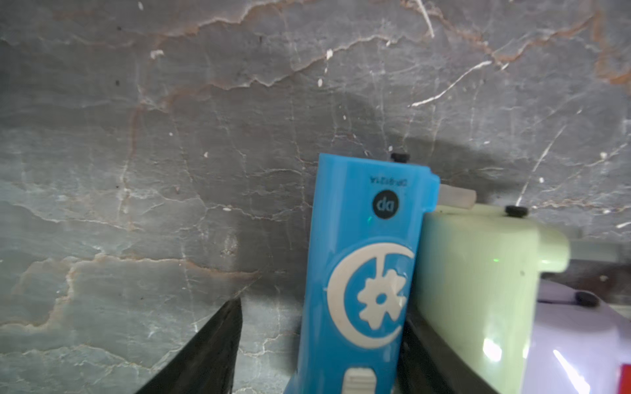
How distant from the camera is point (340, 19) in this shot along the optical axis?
79 millimetres

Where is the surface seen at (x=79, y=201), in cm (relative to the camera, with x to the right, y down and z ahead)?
(-9.7, 0.5, 9.0)

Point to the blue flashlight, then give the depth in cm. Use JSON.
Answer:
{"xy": [362, 272], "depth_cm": 6.1}

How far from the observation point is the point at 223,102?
0.276ft

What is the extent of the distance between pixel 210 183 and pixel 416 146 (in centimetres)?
8.5

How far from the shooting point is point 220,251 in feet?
0.32

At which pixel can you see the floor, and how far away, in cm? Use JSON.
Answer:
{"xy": [154, 137], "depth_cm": 8.6}

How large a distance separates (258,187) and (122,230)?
0.06m

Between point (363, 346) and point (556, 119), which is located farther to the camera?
point (556, 119)

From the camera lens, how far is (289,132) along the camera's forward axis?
8.7 centimetres

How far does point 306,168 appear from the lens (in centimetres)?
9.0

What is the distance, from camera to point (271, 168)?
0.295 feet

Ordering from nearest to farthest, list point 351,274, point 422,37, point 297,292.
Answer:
point 351,274, point 422,37, point 297,292

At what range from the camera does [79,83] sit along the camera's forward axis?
0.08 m

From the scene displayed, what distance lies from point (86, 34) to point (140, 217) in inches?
2.54

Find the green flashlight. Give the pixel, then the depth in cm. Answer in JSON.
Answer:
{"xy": [477, 272], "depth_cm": 6.6}

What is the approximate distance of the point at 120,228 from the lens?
0.305ft

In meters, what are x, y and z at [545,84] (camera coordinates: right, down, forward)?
(0.090, -0.038, 0.086)

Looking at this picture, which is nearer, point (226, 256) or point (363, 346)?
point (363, 346)

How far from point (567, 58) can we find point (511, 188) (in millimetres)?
50
